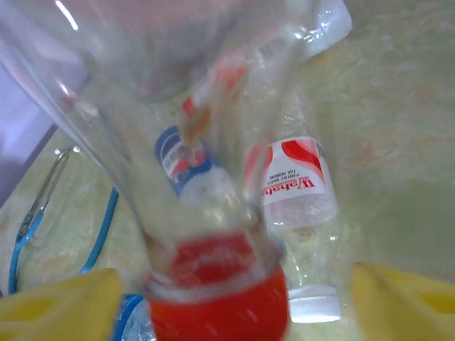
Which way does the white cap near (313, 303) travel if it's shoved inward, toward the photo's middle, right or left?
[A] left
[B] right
A
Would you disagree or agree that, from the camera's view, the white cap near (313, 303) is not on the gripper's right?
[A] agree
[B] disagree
B
